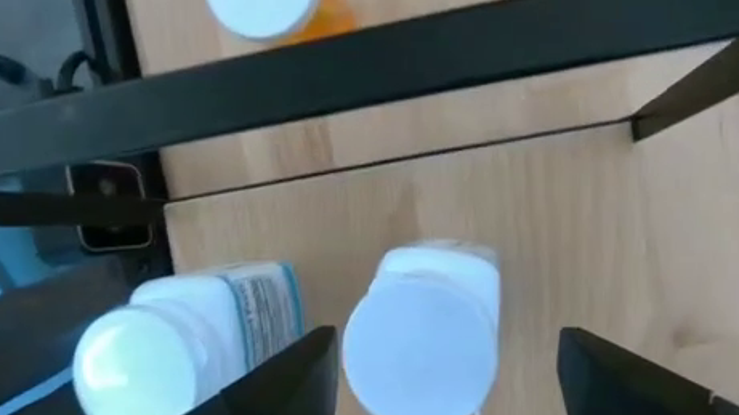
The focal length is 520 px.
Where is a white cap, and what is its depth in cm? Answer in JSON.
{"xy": [262, 2], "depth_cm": 19.3}
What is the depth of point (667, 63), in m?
0.230
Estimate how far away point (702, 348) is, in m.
0.238
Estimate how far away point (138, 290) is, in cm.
16.6
